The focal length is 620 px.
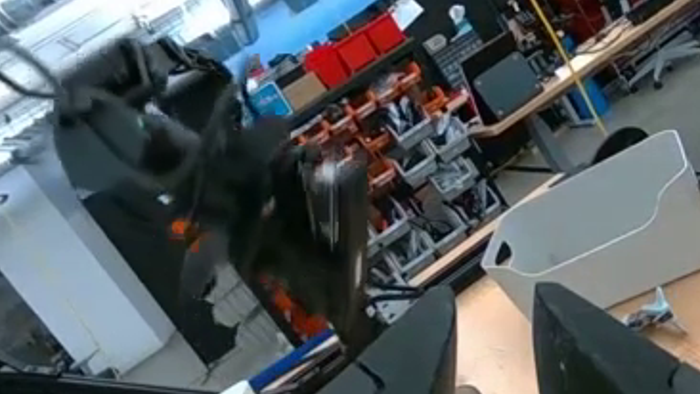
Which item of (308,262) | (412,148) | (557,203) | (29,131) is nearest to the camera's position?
(308,262)

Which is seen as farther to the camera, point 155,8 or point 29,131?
point 29,131

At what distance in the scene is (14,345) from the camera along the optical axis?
4685 millimetres

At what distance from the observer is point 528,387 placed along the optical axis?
0.483m

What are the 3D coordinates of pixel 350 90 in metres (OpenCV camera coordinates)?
(0.012, -0.417, 2.467)

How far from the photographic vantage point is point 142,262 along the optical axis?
467.5 cm

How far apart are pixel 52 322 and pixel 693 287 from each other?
4996mm

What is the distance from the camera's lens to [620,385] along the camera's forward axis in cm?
6.5

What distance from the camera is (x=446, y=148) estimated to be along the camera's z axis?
7.840 ft

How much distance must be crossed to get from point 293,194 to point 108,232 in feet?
15.070

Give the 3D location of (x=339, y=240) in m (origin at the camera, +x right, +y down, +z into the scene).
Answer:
(-0.006, 0.033, 0.486)

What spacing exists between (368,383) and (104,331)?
5156mm

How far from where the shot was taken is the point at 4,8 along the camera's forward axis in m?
3.715

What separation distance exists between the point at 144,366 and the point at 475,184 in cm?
341.8

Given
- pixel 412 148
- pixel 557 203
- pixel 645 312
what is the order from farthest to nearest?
pixel 412 148 > pixel 557 203 > pixel 645 312

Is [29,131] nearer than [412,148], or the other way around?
[412,148]

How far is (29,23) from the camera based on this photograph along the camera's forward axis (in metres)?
4.005

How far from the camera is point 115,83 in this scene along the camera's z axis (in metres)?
0.515

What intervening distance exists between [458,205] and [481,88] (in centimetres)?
46.8

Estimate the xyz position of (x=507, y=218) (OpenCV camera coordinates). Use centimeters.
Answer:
(16.8, 2.3, 64.2)

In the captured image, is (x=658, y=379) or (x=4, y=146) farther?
(x=4, y=146)

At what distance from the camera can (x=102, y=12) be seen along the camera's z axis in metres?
4.173

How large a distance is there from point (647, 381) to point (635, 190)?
0.554 metres
